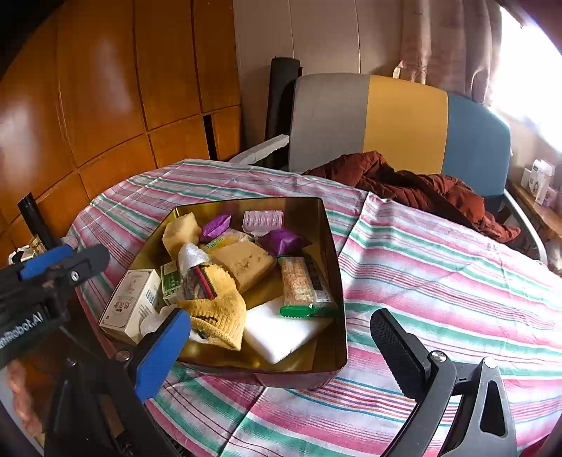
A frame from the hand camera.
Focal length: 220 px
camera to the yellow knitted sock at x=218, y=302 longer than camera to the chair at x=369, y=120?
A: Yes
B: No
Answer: B
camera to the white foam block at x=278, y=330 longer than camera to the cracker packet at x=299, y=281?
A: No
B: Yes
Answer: A
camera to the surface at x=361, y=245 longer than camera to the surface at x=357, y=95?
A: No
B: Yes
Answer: A
